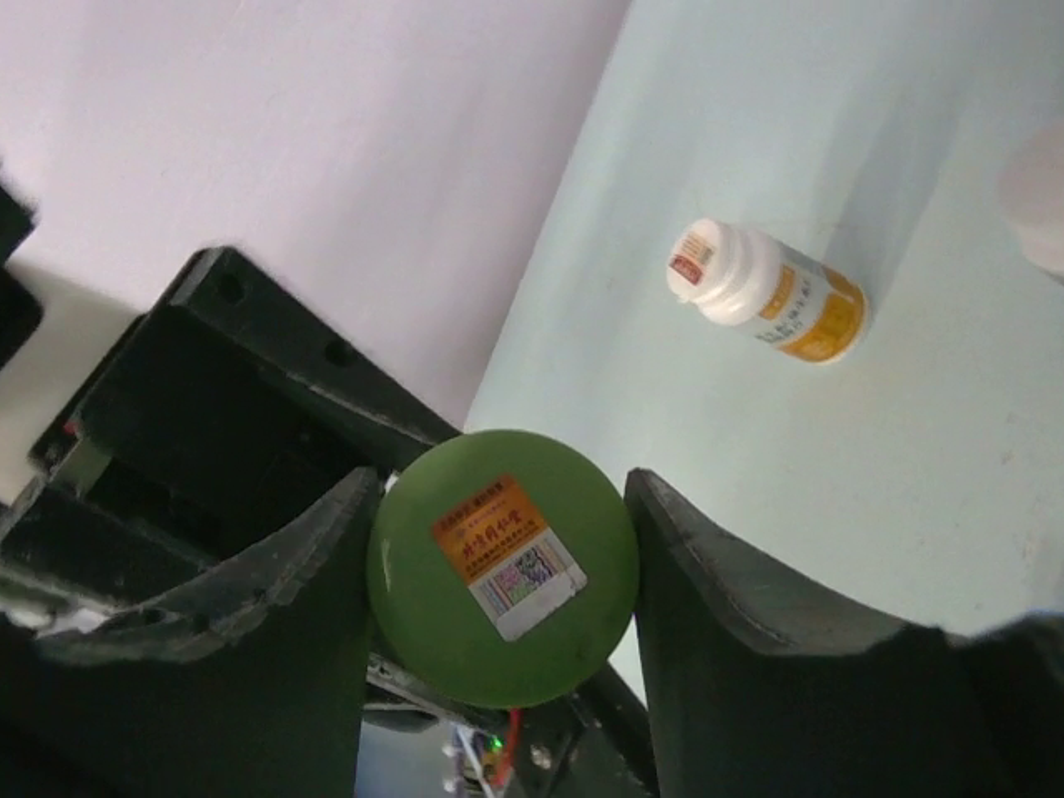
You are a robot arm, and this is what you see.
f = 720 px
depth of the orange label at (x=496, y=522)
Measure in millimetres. About 127 millimetres from the camera.
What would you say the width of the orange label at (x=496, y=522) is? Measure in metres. It's about 0.012 metres across.
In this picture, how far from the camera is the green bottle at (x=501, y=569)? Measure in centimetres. I'd say 12.5 centimetres.
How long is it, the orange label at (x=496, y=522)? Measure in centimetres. 1.8 centimetres end to end.
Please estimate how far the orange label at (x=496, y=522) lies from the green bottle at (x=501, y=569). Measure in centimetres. They're about 0.8 centimetres apart.
